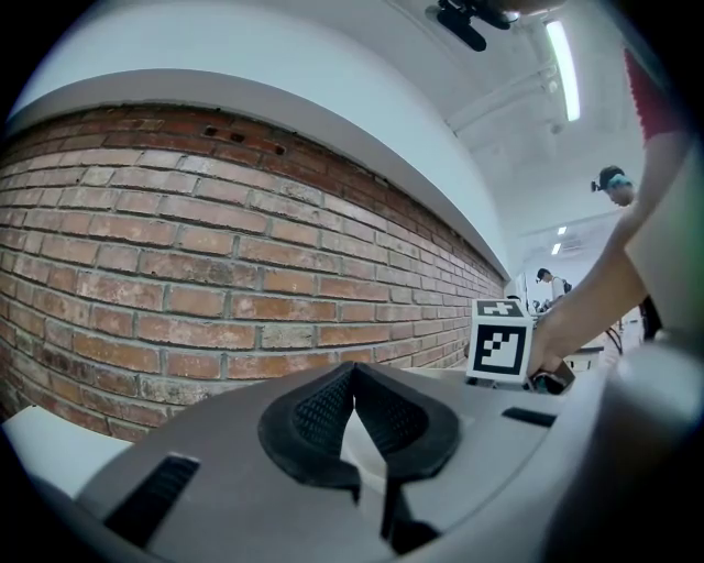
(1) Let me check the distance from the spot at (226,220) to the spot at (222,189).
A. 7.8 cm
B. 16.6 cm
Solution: A
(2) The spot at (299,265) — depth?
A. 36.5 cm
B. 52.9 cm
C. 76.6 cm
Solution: A
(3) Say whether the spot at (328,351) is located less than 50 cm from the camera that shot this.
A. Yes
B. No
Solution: A
